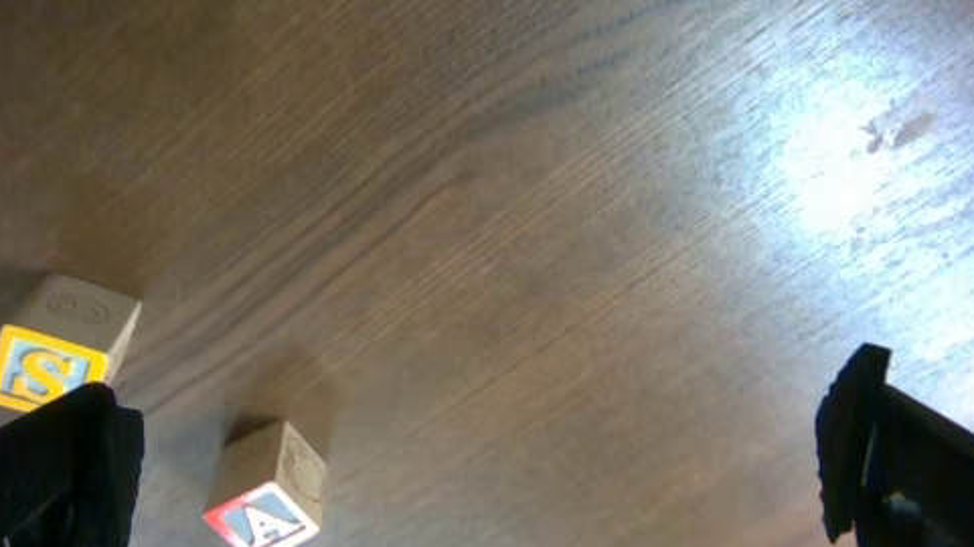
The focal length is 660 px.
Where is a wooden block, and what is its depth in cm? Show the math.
Position in the image: (264, 499)
Opposite edges: (216, 482), (321, 491)
Span in the image = sqrt((321 - 216)^2 + (491 - 482)^2) = 105 px
Real span ≈ 3.7 cm
Depth = focal length * real span / span in the image = 660 * 3.7 / 105 = 23.3 cm
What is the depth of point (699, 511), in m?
0.29
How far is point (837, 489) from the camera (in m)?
0.09
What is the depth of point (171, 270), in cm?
21.9
